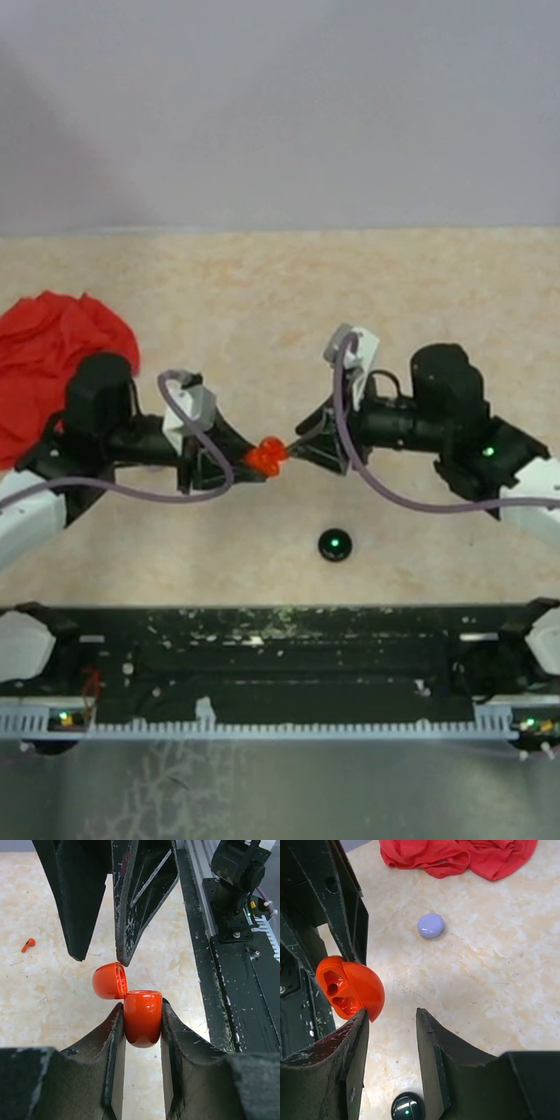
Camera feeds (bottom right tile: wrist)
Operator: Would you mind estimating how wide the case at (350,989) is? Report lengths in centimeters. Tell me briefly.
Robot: A gripper closing on the case at (350,989) needs an opening of about 4.8 cm.
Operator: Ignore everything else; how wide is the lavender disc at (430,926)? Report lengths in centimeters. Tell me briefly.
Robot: From the image, the width of the lavender disc at (430,926) is estimated at 5.0 cm.
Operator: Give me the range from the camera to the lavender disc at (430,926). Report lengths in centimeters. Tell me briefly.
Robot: From the lens, the lavender disc at (430,926) is about 41.6 cm away.
